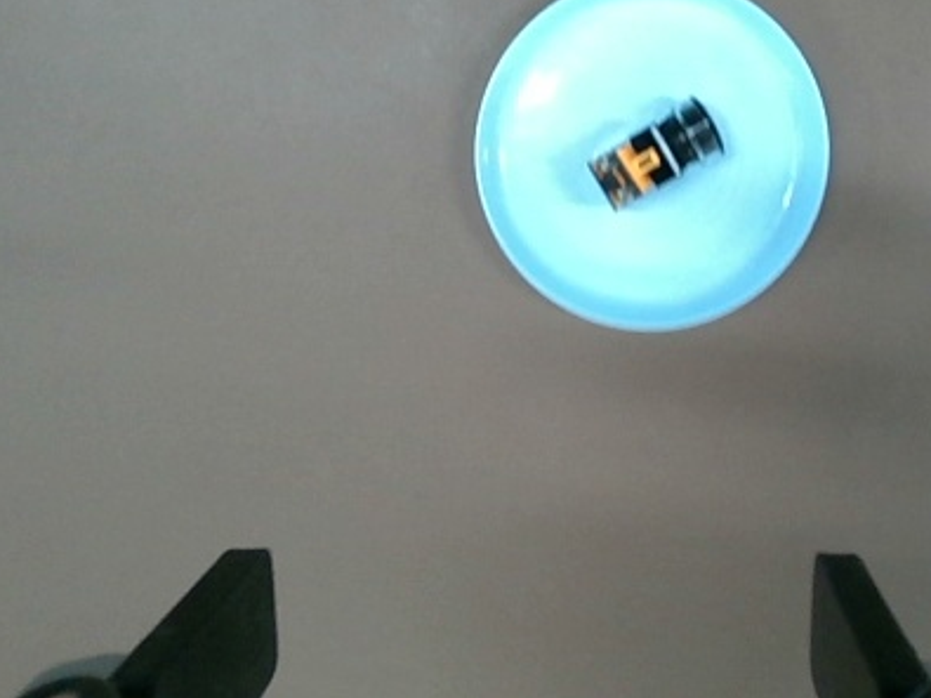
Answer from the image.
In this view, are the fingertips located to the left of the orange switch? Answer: yes
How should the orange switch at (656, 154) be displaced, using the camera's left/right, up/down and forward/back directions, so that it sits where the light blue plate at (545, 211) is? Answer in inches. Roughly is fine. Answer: left: 2 inches; down: 1 inch; forward: 1 inch
